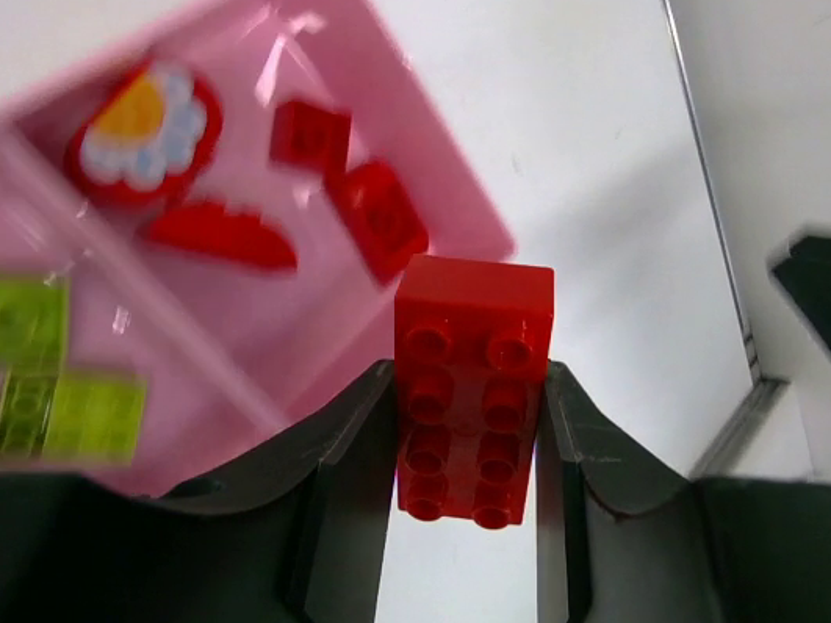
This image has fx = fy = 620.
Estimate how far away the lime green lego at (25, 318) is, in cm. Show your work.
Actual span ≈ 3.4 cm
Edge pixels: (25, 277), (25, 370)
Apparent span = 370 − 277 = 93 px
Distance from the camera = focal length × actual span / apparent span = 620 × 3.4 / 93 = 22.7 cm
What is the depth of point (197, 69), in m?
0.28
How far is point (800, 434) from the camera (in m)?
0.73
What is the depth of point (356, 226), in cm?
31.3
